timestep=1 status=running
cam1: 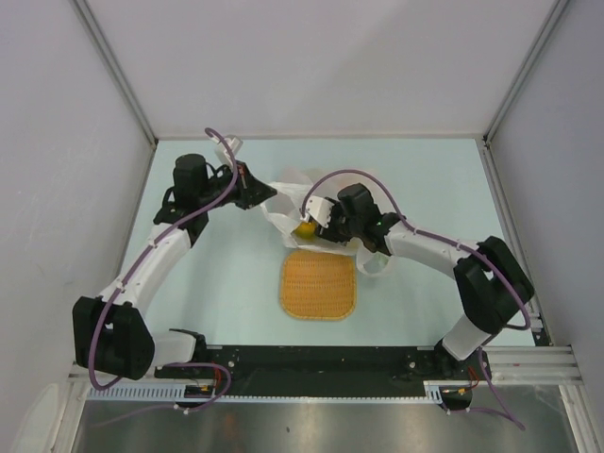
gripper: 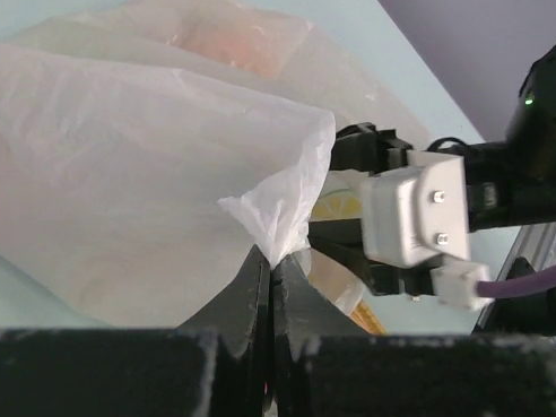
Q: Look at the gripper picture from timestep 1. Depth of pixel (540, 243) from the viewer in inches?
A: 28.4 inches.
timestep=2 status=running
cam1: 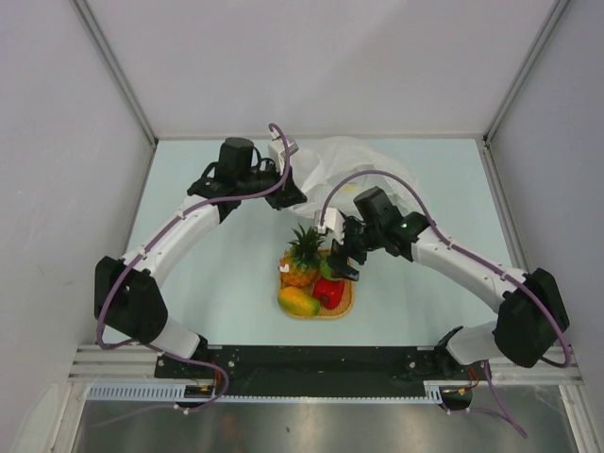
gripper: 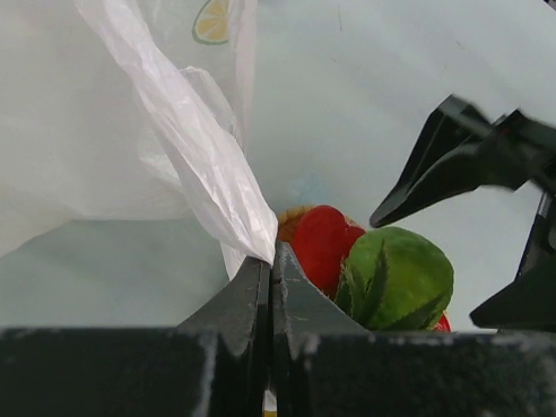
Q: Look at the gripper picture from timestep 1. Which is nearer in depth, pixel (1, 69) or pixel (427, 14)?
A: Pixel (1, 69).
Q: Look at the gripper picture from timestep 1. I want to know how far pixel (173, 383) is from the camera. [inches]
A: 1.3 inches.
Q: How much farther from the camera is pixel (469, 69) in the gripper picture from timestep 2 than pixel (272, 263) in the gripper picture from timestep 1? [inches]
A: 15.2 inches.
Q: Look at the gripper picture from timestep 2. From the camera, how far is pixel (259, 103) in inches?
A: 16.3 inches.
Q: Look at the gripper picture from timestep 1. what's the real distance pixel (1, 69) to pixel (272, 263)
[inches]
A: 11.0 inches.
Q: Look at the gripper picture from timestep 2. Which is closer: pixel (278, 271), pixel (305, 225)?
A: Pixel (278, 271).
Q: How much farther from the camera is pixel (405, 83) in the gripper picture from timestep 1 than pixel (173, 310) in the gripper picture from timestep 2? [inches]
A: 13.4 inches.
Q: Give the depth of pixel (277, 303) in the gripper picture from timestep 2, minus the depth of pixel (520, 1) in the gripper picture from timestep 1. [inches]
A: -23.0 inches.
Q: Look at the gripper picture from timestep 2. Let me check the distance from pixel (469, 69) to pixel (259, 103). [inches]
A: 10.6 inches.
